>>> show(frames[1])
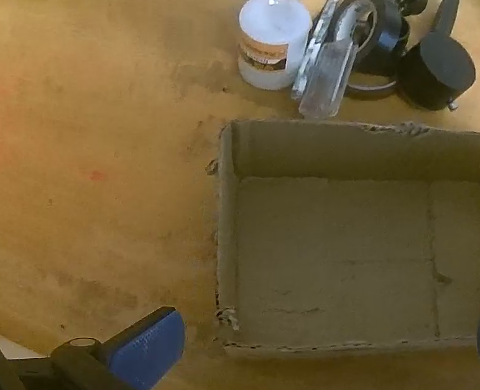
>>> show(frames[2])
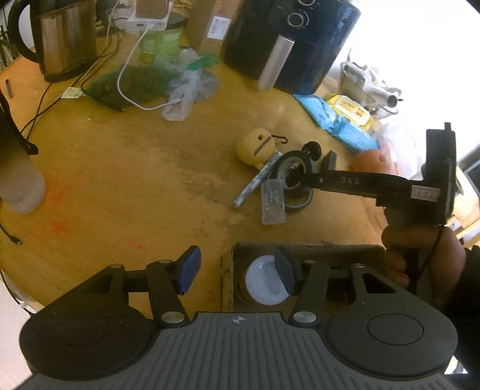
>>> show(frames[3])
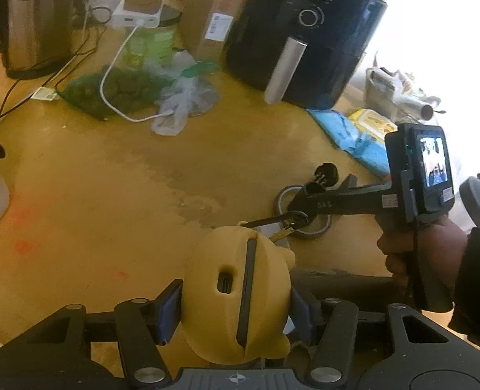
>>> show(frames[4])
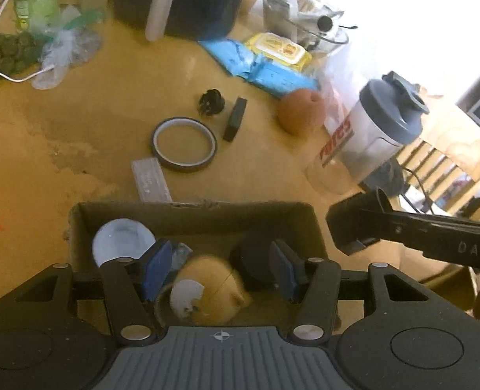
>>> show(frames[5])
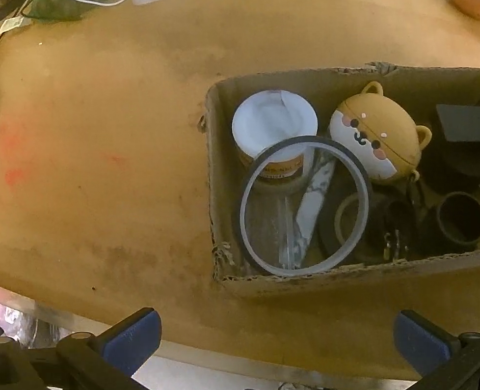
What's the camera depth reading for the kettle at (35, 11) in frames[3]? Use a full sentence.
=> The camera is separated from the kettle at (35, 11) in frames[3] by 35.5 centimetres.
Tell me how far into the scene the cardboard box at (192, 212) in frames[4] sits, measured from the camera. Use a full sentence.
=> The estimated depth of the cardboard box at (192, 212) in frames[4] from the camera is 26.8 centimetres.
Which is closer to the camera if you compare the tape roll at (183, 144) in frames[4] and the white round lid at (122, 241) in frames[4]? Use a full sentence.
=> In the comparison between the tape roll at (183, 144) in frames[4] and the white round lid at (122, 241) in frames[4], the closer to the camera is the white round lid.
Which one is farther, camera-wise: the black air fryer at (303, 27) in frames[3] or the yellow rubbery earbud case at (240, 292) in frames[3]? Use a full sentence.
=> Between the black air fryer at (303, 27) in frames[3] and the yellow rubbery earbud case at (240, 292) in frames[3], the greater distance from the camera belongs to the black air fryer.
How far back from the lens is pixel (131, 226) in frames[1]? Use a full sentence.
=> Along the camera's viewing axis, pixel (131, 226) in frames[1] is 32.4 centimetres out.
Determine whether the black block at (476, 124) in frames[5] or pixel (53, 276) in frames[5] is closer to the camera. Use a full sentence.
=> Comparing the black block at (476, 124) in frames[5] with pixel (53, 276) in frames[5], the nearer to the camera is the black block at (476, 124) in frames[5].
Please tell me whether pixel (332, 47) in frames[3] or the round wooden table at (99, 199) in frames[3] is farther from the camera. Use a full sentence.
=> Between pixel (332, 47) in frames[3] and the round wooden table at (99, 199) in frames[3], the greater distance from the camera belongs to pixel (332, 47) in frames[3].
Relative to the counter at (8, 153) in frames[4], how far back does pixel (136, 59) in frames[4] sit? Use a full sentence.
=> Pixel (136, 59) in frames[4] is more remote from the camera than the counter at (8, 153) in frames[4] by 15.7 centimetres.
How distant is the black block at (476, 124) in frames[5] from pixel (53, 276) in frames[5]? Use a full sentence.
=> The real-world distance between pixel (53, 276) in frames[5] and the black block at (476, 124) in frames[5] is approximately 34.9 centimetres.
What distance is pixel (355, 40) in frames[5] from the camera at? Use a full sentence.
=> The z-distance from the camera to pixel (355, 40) in frames[5] is 33.6 centimetres.
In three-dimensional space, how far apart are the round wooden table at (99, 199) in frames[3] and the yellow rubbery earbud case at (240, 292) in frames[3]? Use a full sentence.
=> From the round wooden table at (99, 199) in frames[3] to the yellow rubbery earbud case at (240, 292) in frames[3] it is 28.4 centimetres.
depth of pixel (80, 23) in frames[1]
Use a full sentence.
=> Pixel (80, 23) in frames[1] appears at a camera distance of 40.4 centimetres.
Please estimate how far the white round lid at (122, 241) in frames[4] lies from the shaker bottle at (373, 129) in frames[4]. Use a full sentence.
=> The vector from the white round lid at (122, 241) in frames[4] to the shaker bottle at (373, 129) in frames[4] has a length of 28.8 centimetres.
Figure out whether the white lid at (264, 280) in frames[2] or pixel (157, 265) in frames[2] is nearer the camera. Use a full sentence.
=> Comparing pixel (157, 265) in frames[2] with the white lid at (264, 280) in frames[2], the nearer to the camera is pixel (157, 265) in frames[2].
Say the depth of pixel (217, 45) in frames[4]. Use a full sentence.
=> Along the camera's viewing axis, pixel (217, 45) in frames[4] is 50.7 centimetres out.
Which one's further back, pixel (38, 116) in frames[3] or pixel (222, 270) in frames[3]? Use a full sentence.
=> Of pixel (38, 116) in frames[3] and pixel (222, 270) in frames[3], the camera is farther from pixel (38, 116) in frames[3].
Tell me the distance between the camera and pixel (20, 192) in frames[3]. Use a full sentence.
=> From where the picture was taken, pixel (20, 192) in frames[3] is about 30.5 centimetres away.
